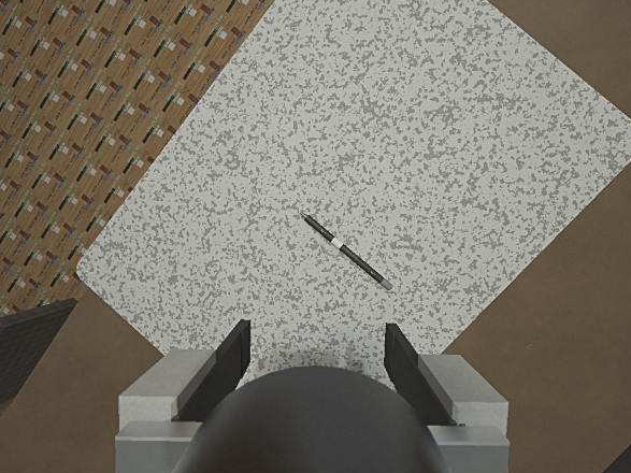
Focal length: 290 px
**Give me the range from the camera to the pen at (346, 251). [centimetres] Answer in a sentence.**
The pen at (346, 251) has a depth from the camera of 29 cm.

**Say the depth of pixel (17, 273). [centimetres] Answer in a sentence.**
Along the camera's viewing axis, pixel (17, 273) is 133 cm out.

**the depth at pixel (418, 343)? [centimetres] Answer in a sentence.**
The range from the camera to pixel (418, 343) is 29 cm.

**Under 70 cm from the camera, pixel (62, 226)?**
Nope

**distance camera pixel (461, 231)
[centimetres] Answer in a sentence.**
The depth of pixel (461, 231) is 28 cm.

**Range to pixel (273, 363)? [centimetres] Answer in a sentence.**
Relative to the camera, pixel (273, 363) sits at a depth of 31 cm.

